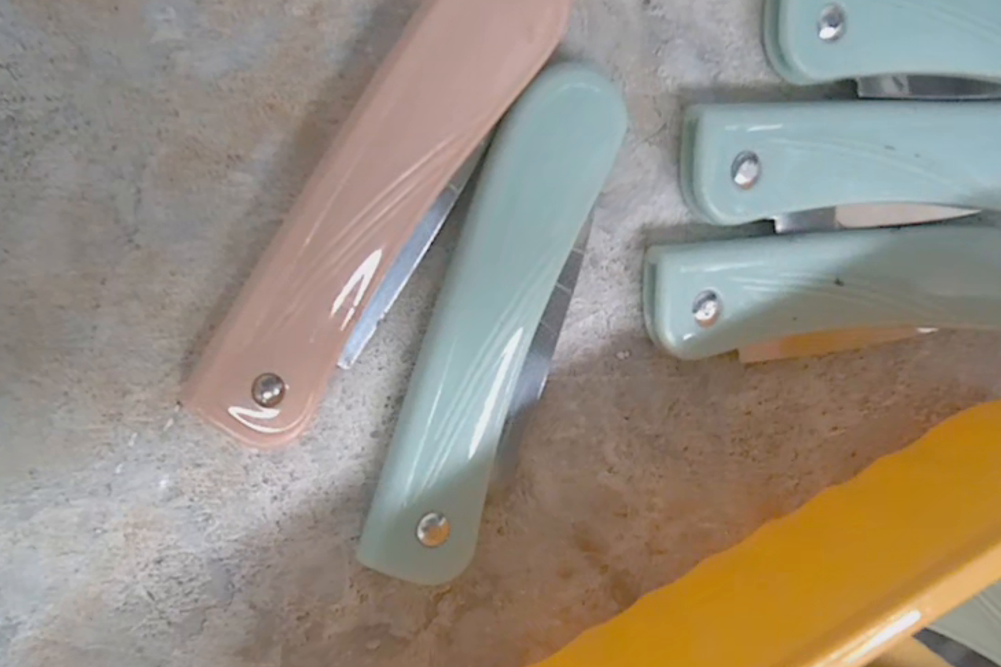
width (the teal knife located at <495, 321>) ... 2.0 cm
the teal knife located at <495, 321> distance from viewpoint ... 17.1 cm
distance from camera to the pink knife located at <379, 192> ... 15.8 cm
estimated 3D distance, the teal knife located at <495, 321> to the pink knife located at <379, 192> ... 3.0 cm
